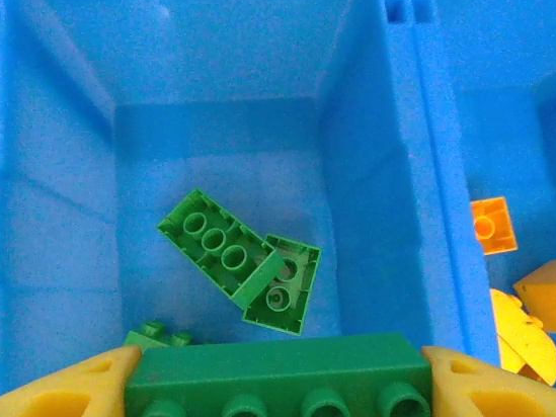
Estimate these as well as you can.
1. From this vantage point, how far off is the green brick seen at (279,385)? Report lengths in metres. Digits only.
0.074
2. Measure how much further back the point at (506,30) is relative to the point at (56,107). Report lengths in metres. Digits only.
0.033
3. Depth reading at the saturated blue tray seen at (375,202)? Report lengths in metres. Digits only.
0.167
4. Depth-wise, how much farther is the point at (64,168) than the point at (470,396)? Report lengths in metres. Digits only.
0.103
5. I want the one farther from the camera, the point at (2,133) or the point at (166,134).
point at (166,134)
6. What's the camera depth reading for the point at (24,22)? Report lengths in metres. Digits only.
0.146
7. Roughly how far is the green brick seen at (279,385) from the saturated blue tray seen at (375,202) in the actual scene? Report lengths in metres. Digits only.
0.108
